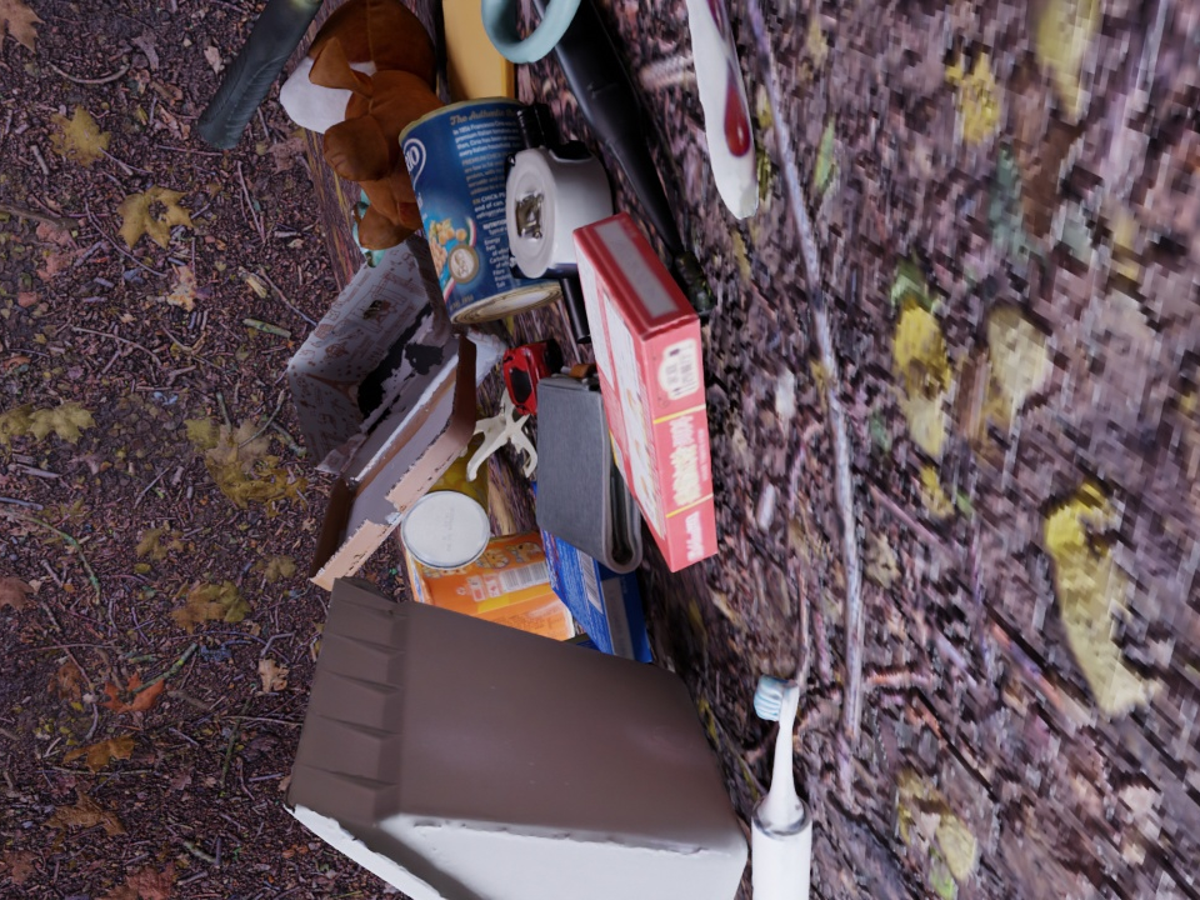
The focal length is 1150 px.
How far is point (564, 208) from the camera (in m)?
0.549
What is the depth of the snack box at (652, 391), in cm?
49.7
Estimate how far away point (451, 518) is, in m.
0.940
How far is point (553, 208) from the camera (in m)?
0.604
